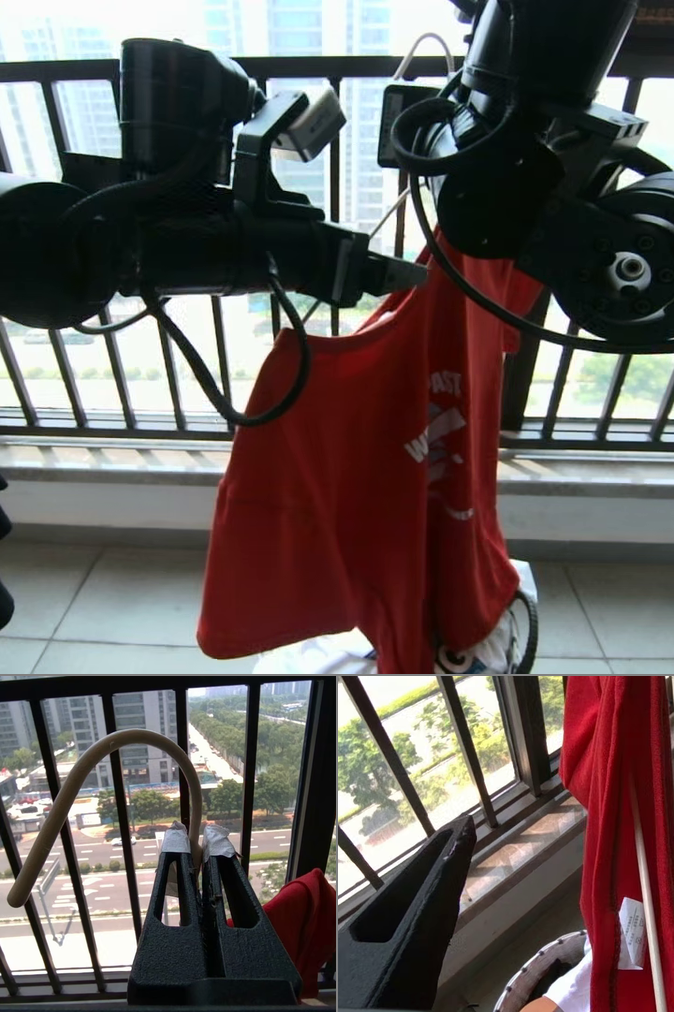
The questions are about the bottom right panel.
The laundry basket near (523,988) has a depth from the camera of 59.3 cm.
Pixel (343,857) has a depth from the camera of 65.5 cm.
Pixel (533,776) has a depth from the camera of 73.8 cm.
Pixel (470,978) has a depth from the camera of 83.7 cm.
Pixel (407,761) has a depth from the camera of 62.1 cm.
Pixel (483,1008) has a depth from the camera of 80.9 cm.
